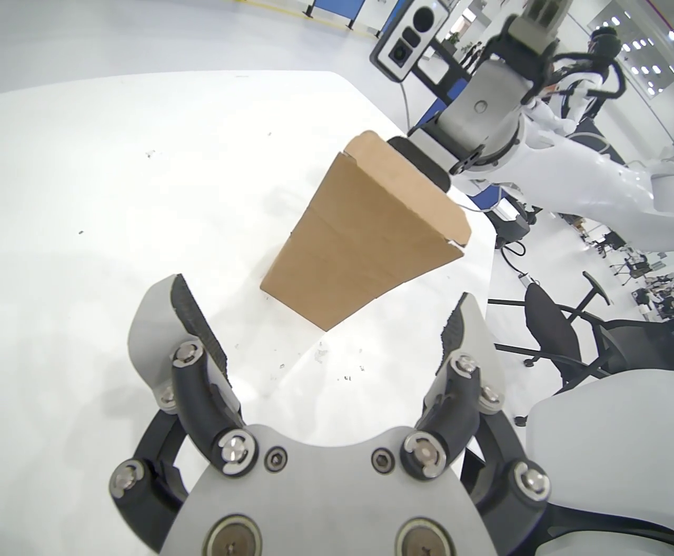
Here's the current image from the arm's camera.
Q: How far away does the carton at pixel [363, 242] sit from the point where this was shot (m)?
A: 0.149 meters.
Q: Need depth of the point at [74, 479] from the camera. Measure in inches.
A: 4.8 inches.
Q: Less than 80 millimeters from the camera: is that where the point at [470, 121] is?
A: No.
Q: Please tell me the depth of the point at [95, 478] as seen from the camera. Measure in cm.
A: 12.8 centimeters.
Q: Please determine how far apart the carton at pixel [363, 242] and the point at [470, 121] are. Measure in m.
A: 0.131 meters.
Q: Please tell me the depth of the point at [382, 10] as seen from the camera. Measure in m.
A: 4.424 meters.
